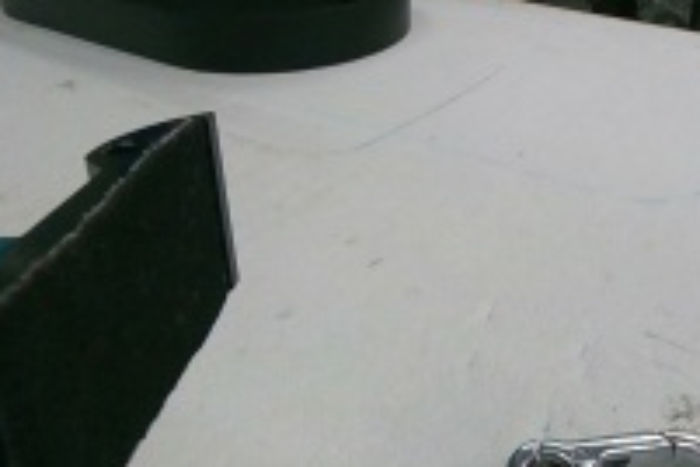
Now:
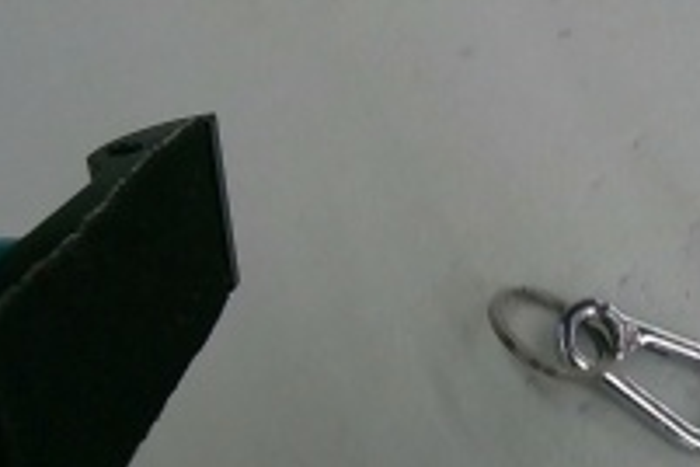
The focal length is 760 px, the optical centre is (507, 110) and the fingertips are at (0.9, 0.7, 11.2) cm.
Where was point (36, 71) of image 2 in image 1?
out of view
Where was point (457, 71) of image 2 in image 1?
[283, 332]
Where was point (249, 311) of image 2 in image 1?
out of view
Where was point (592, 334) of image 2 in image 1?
out of view
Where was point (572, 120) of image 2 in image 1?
[419, 321]
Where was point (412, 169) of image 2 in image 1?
[273, 432]
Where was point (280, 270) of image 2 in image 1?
out of view
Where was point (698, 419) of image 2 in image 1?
out of view
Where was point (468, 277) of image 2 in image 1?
out of view
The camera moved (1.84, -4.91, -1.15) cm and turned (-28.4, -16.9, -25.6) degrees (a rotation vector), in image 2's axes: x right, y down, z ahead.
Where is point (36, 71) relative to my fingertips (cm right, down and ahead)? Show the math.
In image 1: out of view, so can't triangulate
Depth ≈ 19.7 cm
Right of the camera = (x − centre x) × depth / focal length = (36 − 507) × 19.7 / 760 = -12.2 cm
Down from the camera = (y − centre y) × depth / focal length = (71 − 110) × 19.7 / 760 = -1.0 cm
Offset = (right, down, depth) − fingertips = (-12.2, -1.0, 19.7) − (0.9, 0.7, 11.2) = (-13.1, -1.7, 8.5) cm
Would closing now pinch that exact spot? no
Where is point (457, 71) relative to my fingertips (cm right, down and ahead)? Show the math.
In image 1: (283, 332)
Lens distortion: small
With the camera's turn undone = (283, 332) rotated by (28.4, 16.9, 25.6) degrees = (523, -110)
Shift in y = -110 − 71 = -181 px
Pixels from centre = -110 − 110 = -220 px
Depth = (focal length × move down − pixels from centre × move ahead) / shift = (760 × (-4.91) − (-220) × (-1.15)) / (-181) = (-3731.6 − 253) / (-181) = -3984.6 / (-181) = 22.0 cm
Right of the camera = (x − centre x) × depth / focal length = (457 − 507) × 22.0 / 760 = -1.4 cm
Down from the camera = (y − centre y) × depth / focal length = (71 − 110) × 22.0 / 760 = -1.1 cm
Offset = (right, down, depth) − fingertips = (-1.4, -1.1, 22.0) − (0.9, 0.7, 11.2) = (-2.3, -1.8, 10.8) cm
Would closing now pinch that exact spot? no
